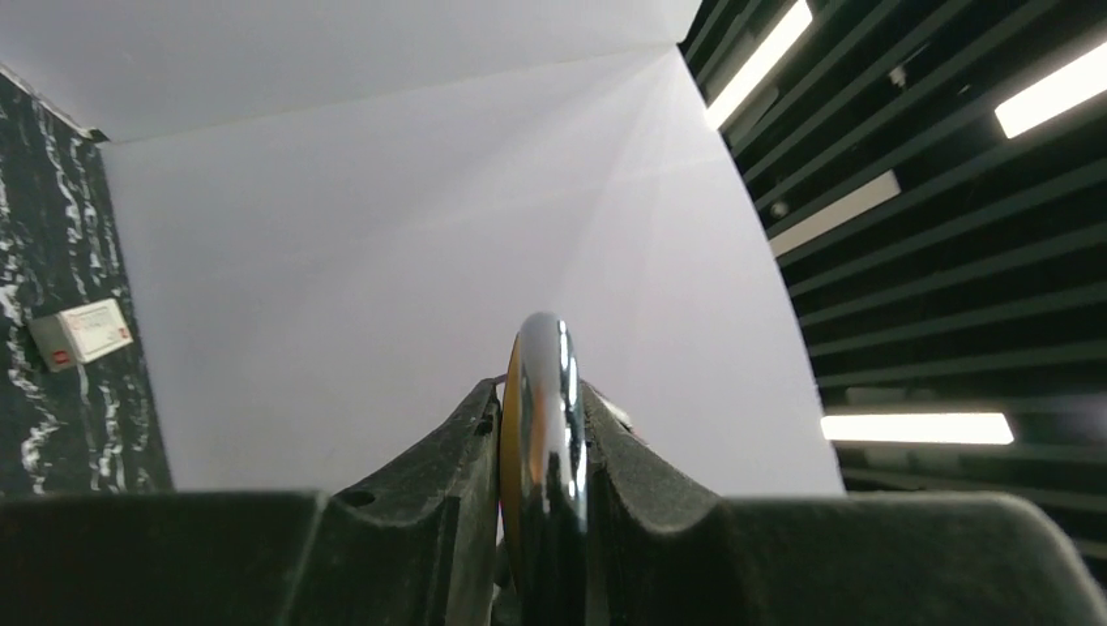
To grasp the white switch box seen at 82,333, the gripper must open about 6 cm.
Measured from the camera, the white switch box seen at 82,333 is 58 cm away.
